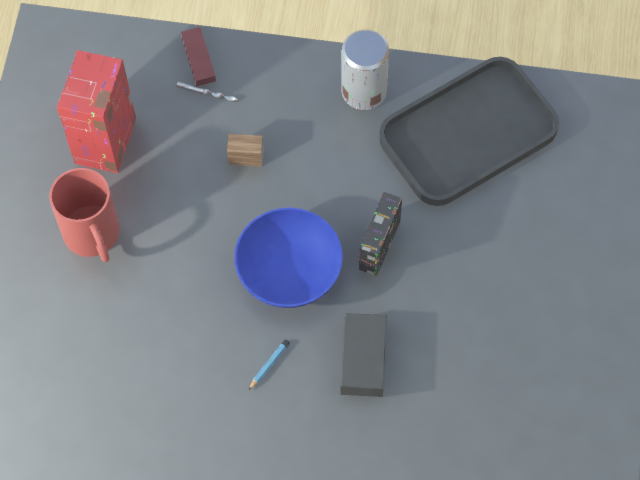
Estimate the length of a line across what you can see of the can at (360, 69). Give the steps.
Actual size: about 6.3 cm
Edge pixels: (342, 69), (387, 70)
Size in pixels = sqrt((387 - 342)^2 + (70 - 69)^2) = 45 px
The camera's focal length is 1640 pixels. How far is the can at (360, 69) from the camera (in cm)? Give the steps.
Distance = focal length * actual size / size in pixels = 1640 * 6.3 / 45 = 229.6 cm
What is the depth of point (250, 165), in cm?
233.4
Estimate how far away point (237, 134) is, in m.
2.31
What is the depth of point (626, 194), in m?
2.31
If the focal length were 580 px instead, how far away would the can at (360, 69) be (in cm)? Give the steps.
Distance = focal length * actual size / size in pixels = 580 * 6.3 / 45 = 81.2 cm
